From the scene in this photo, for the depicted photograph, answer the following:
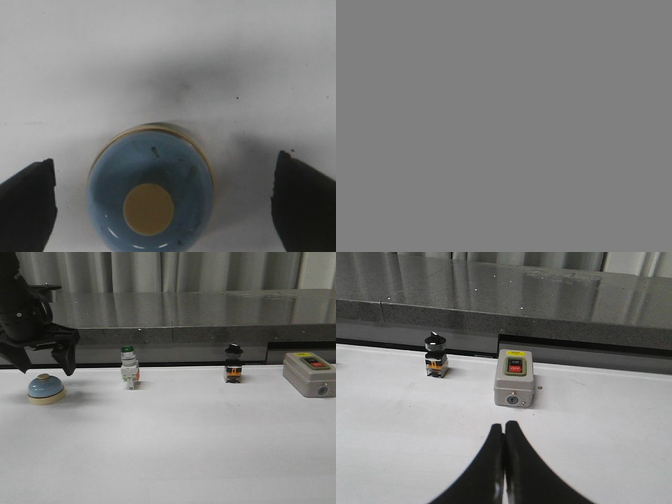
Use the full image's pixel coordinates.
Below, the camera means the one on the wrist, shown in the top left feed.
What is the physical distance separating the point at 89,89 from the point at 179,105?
5.0 centimetres

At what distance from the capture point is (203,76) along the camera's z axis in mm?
176

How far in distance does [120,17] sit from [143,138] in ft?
0.24

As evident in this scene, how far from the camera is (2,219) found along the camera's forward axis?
77 millimetres

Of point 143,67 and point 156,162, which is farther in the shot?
point 143,67

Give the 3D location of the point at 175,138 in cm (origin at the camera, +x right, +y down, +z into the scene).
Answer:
(0.4, 0.6, 15.1)

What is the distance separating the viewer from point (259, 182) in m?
0.18

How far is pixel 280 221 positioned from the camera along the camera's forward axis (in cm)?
10.1

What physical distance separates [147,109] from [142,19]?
0.163 feet

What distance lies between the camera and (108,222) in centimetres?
14.2

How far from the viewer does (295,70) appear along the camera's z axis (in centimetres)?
17.7

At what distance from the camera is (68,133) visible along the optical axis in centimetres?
17.6

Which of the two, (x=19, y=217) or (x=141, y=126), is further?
(x=141, y=126)

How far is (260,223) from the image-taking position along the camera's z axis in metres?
0.18

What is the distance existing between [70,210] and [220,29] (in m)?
0.13

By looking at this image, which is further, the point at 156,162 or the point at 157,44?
the point at 157,44

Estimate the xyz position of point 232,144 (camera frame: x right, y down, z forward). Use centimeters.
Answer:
(3.5, 1.0, 17.7)
